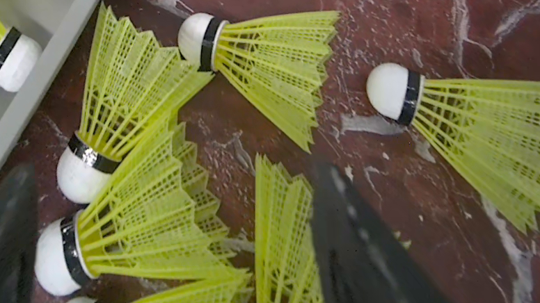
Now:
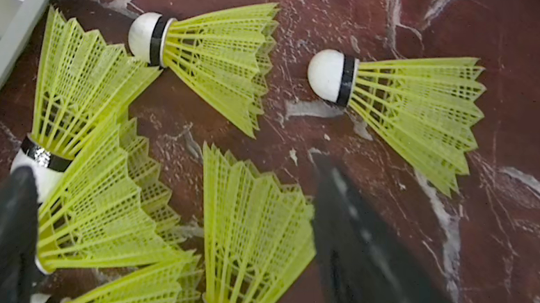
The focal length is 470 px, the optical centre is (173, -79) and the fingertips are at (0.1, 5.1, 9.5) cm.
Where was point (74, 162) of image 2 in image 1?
[122, 166]
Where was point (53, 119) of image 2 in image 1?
[102, 119]
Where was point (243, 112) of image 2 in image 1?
[298, 124]
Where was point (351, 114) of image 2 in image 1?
[413, 133]
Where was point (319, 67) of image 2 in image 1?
[380, 81]
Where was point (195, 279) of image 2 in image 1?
[244, 296]
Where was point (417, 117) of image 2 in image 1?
[491, 144]
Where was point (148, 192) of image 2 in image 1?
[197, 201]
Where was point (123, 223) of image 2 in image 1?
[175, 235]
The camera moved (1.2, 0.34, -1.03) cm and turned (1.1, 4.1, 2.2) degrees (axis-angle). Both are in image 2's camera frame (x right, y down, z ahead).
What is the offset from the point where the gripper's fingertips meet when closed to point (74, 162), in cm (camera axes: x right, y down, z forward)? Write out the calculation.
In image 1: (122, 166)
Lens distortion: small
Corrected for the turn = (122, 166) rotated by (-1.1, -4.1, -2.2) degrees = (97, 183)
Shift in x = 97 - 74 = 23 px
Pixels from centre = 97 - 173 = -76 px
Depth = (focal length * move right - pixels from centre * move ahead) / shift = (470 * 1.2 - (-76) * (-1.03)) / 23 = (564 - 78.28) / 23 = 485.72 / 23 = 21.1 cm
Right of the camera ≈ -4.5 cm
Down from the camera ≈ 10.1 cm
Offset = (right, down, depth) - fingertips = (-4.5, 10.1, 21.1) - (0.1, 5.1, 9.5) = (-4.6, 5.0, 11.6) cm
Between the fingers? no
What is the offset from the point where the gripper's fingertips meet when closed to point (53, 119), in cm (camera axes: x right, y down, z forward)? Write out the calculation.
In image 1: (102, 119)
Lens distortion: small
Corrected for the turn = (102, 119) rotated by (-1.1, -4.1, -2.2) degrees = (74, 136)
Shift in x = 74 - 53 = 21 px
Pixels from centre = 74 - 173 = -99 px
Depth = (focal length * move right - pixels from centre * move ahead) / shift = (470 * 1.2 - (-99) * (-1.03)) / 21 = (564 - 101.97) / 21 = 462.03 / 21 = 22.0 cm
Right of the camera ≈ -5.6 cm
Down from the camera ≈ 8.7 cm
Offset = (right, down, depth) - fingertips = (-5.6, 8.7, 22.0) - (0.1, 5.1, 9.5) = (-5.7, 3.6, 12.5) cm
Between the fingers? no
